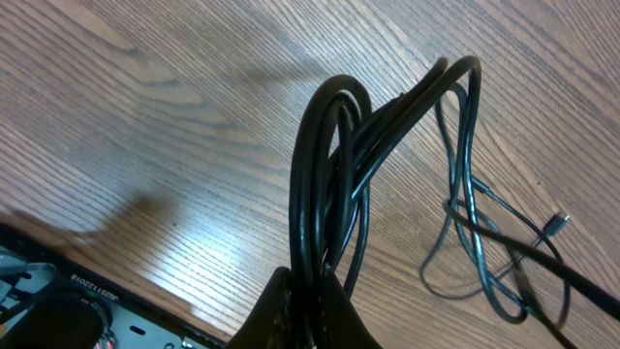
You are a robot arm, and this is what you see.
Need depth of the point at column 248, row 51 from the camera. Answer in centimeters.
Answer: Approximately 27.8 cm
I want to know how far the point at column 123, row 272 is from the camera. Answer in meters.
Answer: Approximately 0.317 m
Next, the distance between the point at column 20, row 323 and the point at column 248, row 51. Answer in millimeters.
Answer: Approximately 273 mm
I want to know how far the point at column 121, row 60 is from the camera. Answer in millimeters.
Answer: Approximately 266 mm
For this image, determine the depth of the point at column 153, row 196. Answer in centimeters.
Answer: Approximately 30.1 cm
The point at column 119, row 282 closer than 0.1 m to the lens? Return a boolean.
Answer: False
